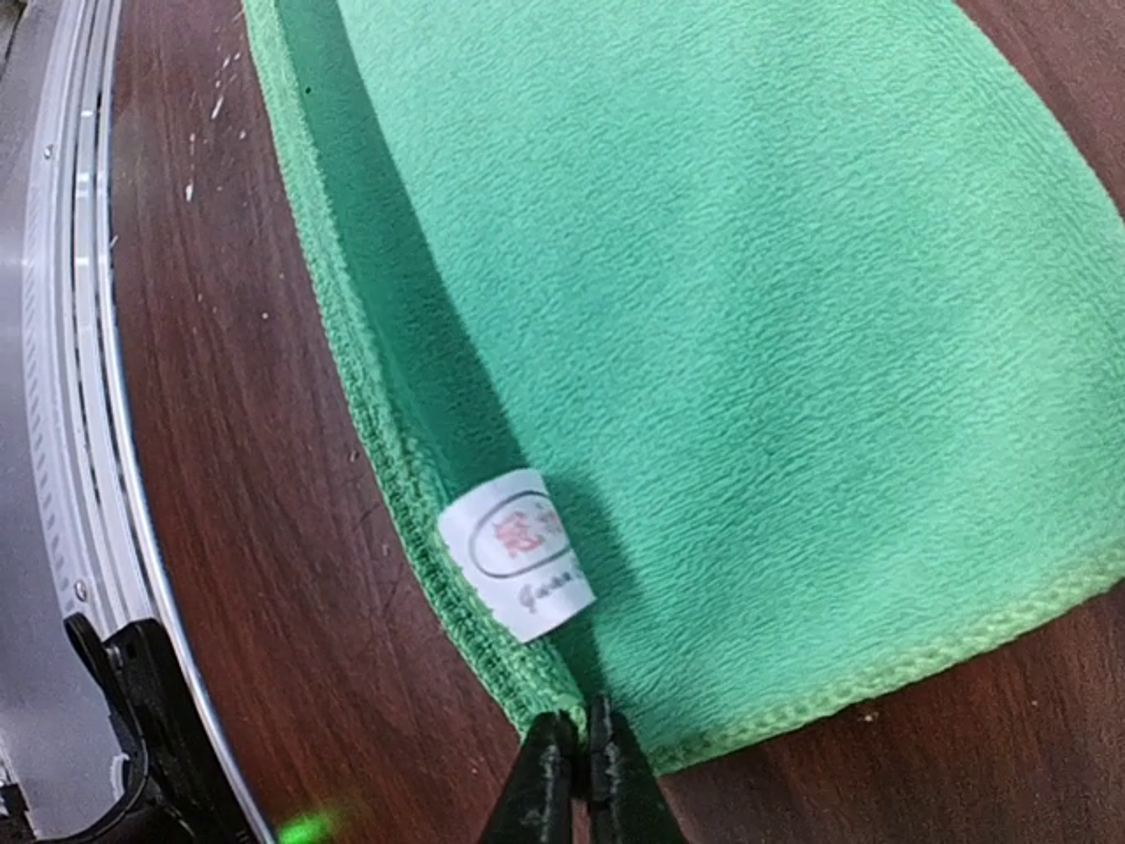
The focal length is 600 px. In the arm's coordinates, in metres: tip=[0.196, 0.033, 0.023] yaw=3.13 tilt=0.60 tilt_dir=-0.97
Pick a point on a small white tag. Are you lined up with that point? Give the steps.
Small white tag: pixel (501, 531)
Spot straight below the gripper: (580, 737)
Offset right in the image ≈ -0.013 m
Offset up in the image ≈ 0.036 m
Image right, in the arm's axes = (cos(yaw), sin(yaw)) = (cos(3.13), sin(3.13)) = (-1.000, 0.012)
Image up, in the arm's axes = (-sin(yaw), cos(yaw)) = (-0.012, -1.000)
Move = offset right · image right + offset up · image up = -0.013 · (-1.000, 0.012) + 0.036 · (-0.012, -1.000) = (0.013, -0.036) m
New position = tip + move = (0.196, 0.033) + (0.013, -0.036) = (0.209, -0.003) m
Length of the move = √(0.013² + (-0.036)²) = 0.038 m
Lined up (within 0.02 m)? 0.038 ≥ 0.02, so no
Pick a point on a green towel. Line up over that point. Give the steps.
Green towel: pixel (763, 271)
Spot straight below the gripper: (580, 737)
Offset right in the image ≈ 0.031 m
Offset up in the image ≈ 0.080 m
Image right, in the arm's axes = (cos(yaw), sin(yaw)) = (cos(3.13), sin(3.13)) = (-1.000, 0.012)
Image up, in the arm's axes = (-sin(yaw), cos(yaw)) = (-0.012, -1.000)
Move = offset right · image right + offset up · image up = 0.031 · (-1.000, 0.012) + 0.080 · (-0.012, -1.000) = (-0.032, -0.080) m
New position = tip + move = (0.196, 0.033) + (-0.032, -0.080) = (0.164, -0.047) m
Length of the move = √((-0.032)² + (-0.080)²) = 0.086 m
Lined up to begin with (within 0.02 m)? 0.086 ≥ 0.02, so no
